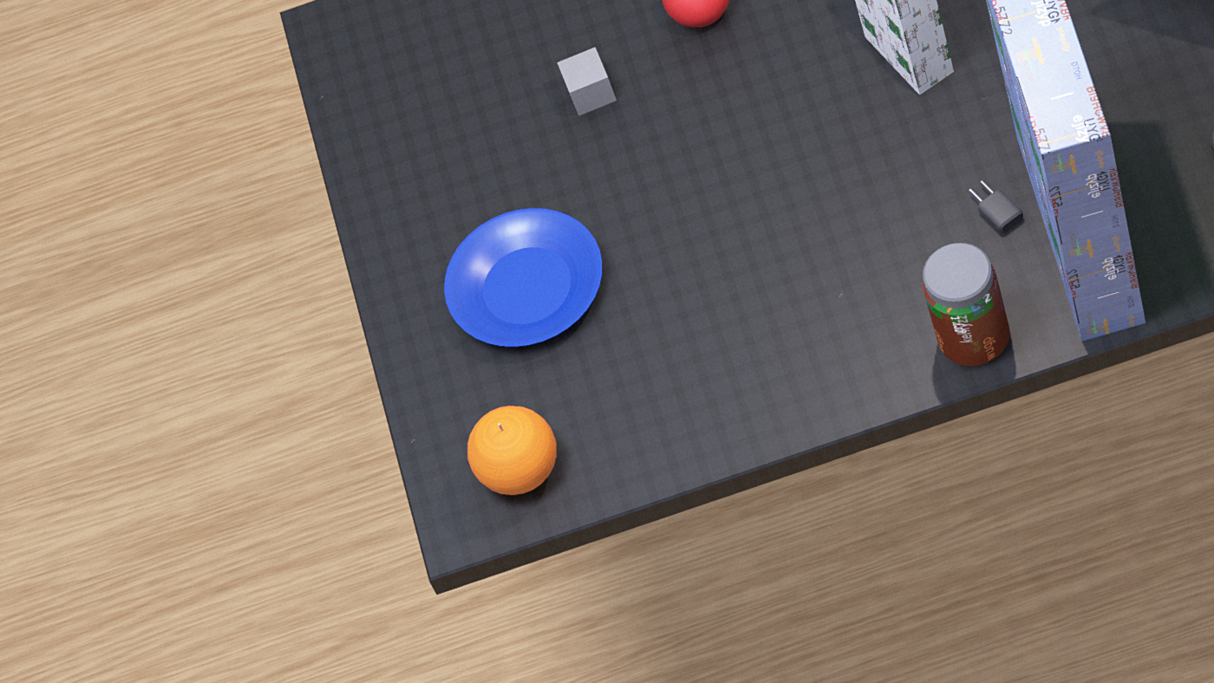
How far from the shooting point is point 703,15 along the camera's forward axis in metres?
3.435

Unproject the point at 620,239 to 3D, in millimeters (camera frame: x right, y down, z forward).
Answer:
(12, -92, 3369)

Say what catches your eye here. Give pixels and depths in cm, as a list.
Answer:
- cube (586, 81): 342.1 cm
- jar (965, 304): 313.5 cm

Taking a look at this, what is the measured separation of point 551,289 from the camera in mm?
3352

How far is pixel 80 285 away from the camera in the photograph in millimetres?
4527

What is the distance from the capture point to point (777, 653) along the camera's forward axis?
4.064m

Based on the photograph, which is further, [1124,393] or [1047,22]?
[1124,393]

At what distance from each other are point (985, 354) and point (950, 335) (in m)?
0.043

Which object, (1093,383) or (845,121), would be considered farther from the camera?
(1093,383)

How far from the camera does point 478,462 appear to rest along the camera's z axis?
321.2 centimetres

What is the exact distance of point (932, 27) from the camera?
3316 millimetres

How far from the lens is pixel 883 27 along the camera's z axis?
131.78 inches

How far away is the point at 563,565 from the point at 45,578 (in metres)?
0.615

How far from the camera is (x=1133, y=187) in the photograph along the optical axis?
327.9 cm

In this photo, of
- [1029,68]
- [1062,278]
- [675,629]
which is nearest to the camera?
[1029,68]

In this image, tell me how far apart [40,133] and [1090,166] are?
6.546 feet

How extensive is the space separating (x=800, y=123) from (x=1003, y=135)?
0.187 metres

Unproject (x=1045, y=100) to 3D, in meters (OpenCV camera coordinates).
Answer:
(0.350, -0.192, 2.993)
